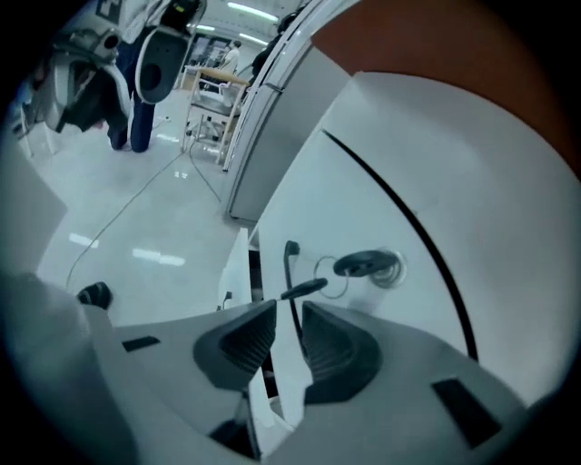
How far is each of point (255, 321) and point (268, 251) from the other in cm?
12.2

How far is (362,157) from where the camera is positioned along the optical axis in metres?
0.08

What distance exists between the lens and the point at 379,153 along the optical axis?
0.219 feet

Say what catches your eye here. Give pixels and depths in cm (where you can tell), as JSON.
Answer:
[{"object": "key", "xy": [364, 265]}, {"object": "top drawer", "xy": [363, 218], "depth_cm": 7.8}, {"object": "thin dark drawer handle", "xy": [291, 247], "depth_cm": 13.5}]

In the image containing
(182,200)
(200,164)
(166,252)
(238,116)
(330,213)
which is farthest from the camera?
(200,164)

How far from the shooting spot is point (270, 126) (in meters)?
0.44

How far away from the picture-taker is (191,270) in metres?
0.52

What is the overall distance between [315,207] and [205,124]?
181.5 centimetres

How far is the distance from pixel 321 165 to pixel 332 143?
0.90 inches

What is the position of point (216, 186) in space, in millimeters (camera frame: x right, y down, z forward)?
(-540, -331, 891)

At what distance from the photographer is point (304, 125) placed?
454mm

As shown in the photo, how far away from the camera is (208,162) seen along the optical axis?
100.0 cm

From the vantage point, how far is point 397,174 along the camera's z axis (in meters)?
0.06

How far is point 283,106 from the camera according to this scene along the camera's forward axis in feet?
1.25

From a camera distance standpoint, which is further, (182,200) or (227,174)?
(227,174)

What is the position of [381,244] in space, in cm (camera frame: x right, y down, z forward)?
(4.9, 0.7, 6.5)

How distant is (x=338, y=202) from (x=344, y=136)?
56mm
